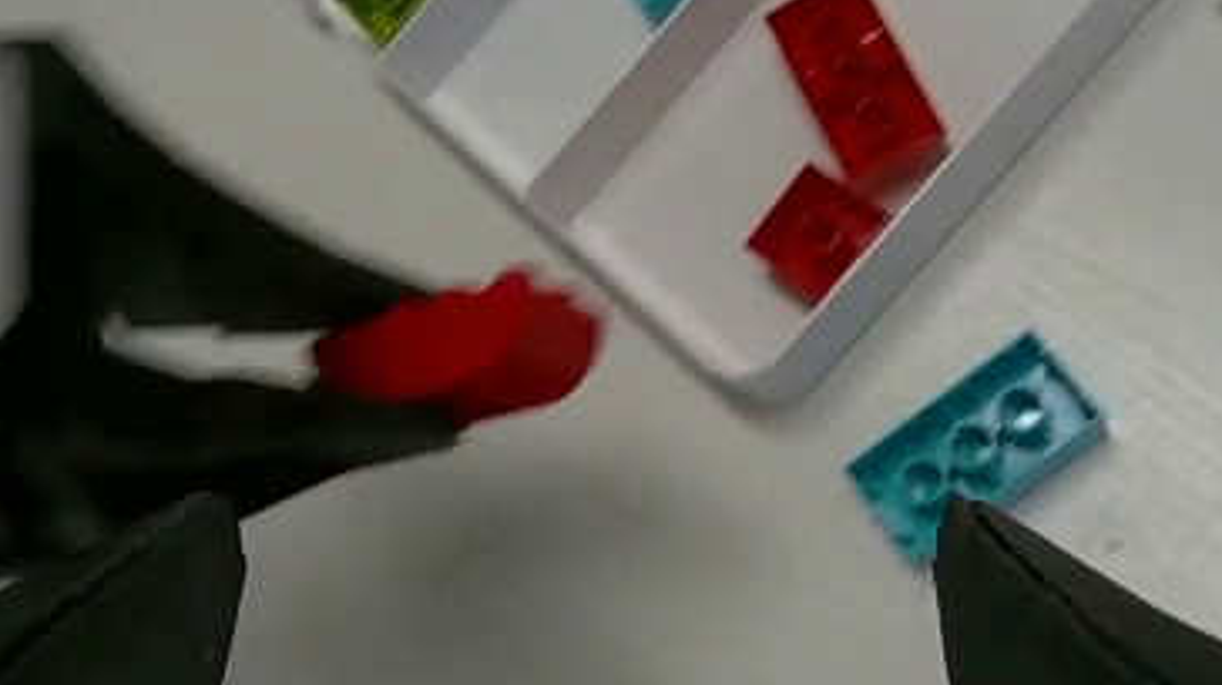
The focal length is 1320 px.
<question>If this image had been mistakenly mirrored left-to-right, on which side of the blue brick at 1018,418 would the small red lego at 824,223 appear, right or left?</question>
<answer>right</answer>
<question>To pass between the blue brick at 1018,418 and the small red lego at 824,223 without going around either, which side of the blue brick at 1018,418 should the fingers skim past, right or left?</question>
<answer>left</answer>
